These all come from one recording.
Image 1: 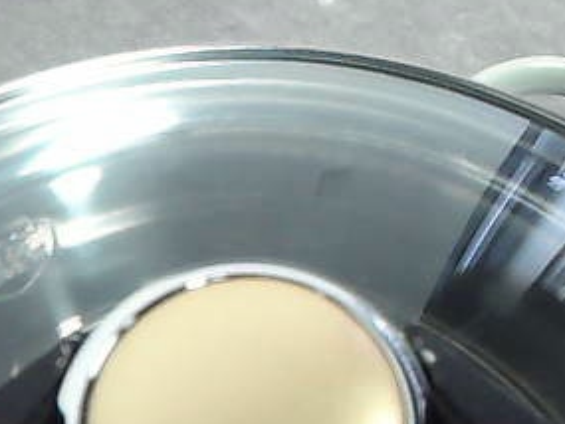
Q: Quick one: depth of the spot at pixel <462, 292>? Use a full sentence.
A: Seen from the camera, the spot at pixel <462, 292> lies at a depth of 21.5 cm.
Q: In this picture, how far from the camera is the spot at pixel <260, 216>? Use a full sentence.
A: In camera coordinates, the spot at pixel <260, 216> has a depth of 20.9 cm.
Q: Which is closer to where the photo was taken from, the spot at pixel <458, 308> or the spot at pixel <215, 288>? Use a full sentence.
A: Between the spot at pixel <458, 308> and the spot at pixel <215, 288>, the one more in the foreground is the spot at pixel <215, 288>.
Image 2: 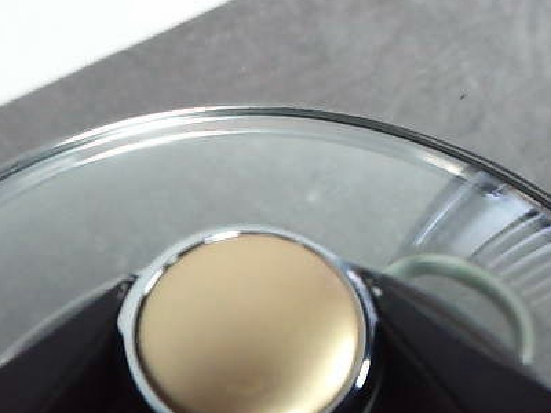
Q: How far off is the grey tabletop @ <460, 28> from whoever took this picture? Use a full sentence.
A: The grey tabletop @ <460, 28> has a depth from the camera of 65.4 cm.
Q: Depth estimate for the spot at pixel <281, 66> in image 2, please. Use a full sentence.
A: Seen from the camera, the spot at pixel <281, 66> in image 2 lies at a depth of 60.8 cm.
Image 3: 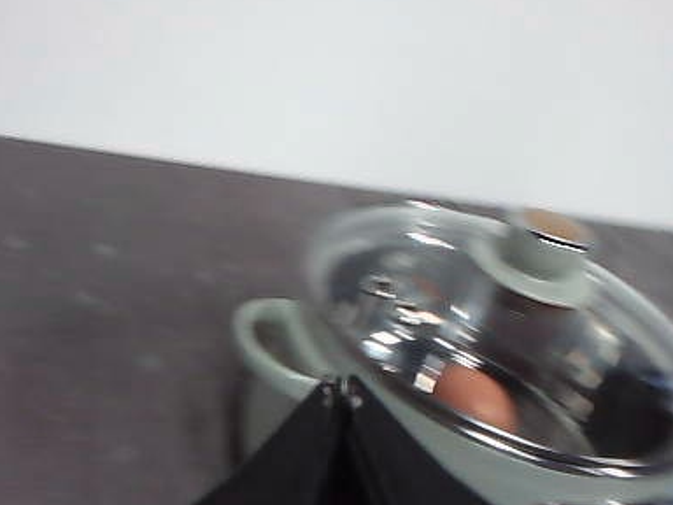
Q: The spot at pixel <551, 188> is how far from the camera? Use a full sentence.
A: Measured from the camera, the spot at pixel <551, 188> is 100.7 cm away.
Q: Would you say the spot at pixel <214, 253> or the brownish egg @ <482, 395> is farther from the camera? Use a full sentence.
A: Comparing the spot at pixel <214, 253> with the brownish egg @ <482, 395>, the object at greater depth is the spot at pixel <214, 253>.
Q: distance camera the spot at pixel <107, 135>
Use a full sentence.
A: In this image, the depth of the spot at pixel <107, 135> is roughly 80.0 cm.
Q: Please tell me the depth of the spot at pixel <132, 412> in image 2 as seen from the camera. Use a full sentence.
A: The camera is separated from the spot at pixel <132, 412> in image 2 by 9.7 cm.
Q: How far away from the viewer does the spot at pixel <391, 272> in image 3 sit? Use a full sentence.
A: The camera is separated from the spot at pixel <391, 272> in image 3 by 48.7 cm.
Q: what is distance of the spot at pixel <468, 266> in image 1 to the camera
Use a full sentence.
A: The z-distance from the camera to the spot at pixel <468, 266> in image 1 is 21.2 cm.
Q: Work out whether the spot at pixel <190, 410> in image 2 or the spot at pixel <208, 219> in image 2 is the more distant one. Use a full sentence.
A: Seen from the camera, of the spot at pixel <190, 410> in image 2 and the spot at pixel <208, 219> in image 2 the further one is the spot at pixel <208, 219> in image 2.
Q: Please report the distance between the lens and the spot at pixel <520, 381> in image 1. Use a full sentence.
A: The scene depth at the spot at pixel <520, 381> in image 1 is 21.0 cm.
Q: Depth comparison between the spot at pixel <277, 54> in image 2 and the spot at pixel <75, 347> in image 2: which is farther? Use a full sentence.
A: Seen from the camera, of the spot at pixel <277, 54> in image 2 and the spot at pixel <75, 347> in image 2 the further one is the spot at pixel <277, 54> in image 2.
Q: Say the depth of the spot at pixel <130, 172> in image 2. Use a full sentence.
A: The camera sees the spot at pixel <130, 172> in image 2 at a depth of 20.2 cm.
